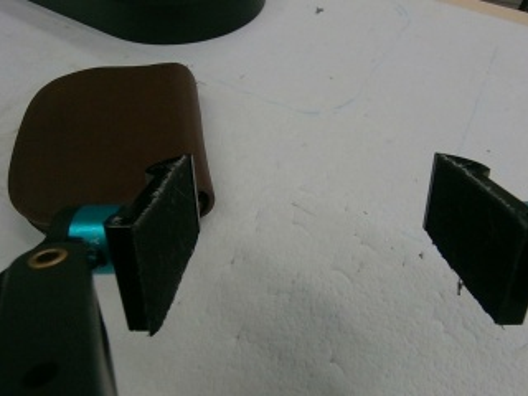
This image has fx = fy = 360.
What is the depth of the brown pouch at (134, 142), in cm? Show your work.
True size ≈ 8.5 cm
Edges: (12, 154), (202, 136)
Size in the image = √((202 - 12)² + (154 - 136)²) = 191 px
Depth = focal length × true size / size in the image = 360 × 8.5 / 191 = 16.0 cm
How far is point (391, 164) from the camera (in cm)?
19.9
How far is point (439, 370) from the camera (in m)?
0.136
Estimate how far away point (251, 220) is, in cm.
17.5
